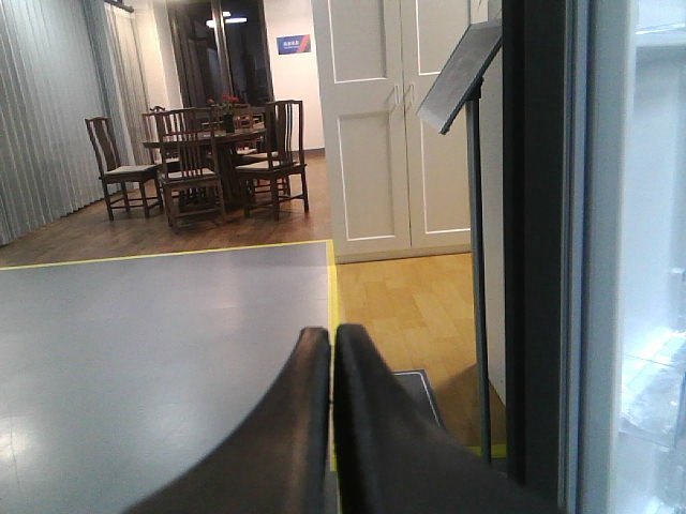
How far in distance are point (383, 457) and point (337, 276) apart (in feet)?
10.320

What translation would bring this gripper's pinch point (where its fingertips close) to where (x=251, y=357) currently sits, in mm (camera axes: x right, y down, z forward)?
(-336, 503, 2136)

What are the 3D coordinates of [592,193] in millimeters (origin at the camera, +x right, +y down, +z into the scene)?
(231, -34, 472)

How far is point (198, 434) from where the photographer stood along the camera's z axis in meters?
1.758

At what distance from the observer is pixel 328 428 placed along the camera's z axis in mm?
104

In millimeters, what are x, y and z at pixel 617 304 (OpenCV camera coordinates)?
(259, 66, 481)

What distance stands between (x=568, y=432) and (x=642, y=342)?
0.599ft

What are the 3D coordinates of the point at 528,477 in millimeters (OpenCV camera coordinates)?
(207, 256, 556)

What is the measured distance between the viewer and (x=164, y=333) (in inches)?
102.22

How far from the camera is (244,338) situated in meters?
2.434

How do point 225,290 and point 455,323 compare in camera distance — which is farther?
point 225,290

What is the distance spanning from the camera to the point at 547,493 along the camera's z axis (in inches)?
21.52

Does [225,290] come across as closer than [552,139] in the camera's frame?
No

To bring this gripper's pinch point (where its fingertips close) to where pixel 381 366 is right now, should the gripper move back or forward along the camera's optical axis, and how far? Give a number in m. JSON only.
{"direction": "back", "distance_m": 0.024}

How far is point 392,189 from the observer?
3.360 metres

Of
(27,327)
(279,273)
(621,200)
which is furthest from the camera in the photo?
(279,273)

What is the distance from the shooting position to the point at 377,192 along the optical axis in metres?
3.375

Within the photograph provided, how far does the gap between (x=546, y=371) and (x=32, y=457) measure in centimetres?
179.3

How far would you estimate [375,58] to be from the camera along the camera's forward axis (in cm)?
313.9

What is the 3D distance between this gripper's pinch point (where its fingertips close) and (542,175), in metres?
0.417

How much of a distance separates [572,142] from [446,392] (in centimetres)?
160.0

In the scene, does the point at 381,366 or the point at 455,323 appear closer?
the point at 381,366

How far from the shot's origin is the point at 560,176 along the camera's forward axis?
473 millimetres

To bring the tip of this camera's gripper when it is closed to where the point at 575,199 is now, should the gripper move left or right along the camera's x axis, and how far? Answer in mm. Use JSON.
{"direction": "right", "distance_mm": 216}

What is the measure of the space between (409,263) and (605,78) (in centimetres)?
290.6

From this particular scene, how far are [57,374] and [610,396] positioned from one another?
7.671 feet

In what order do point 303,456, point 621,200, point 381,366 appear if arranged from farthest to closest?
point 621,200, point 381,366, point 303,456
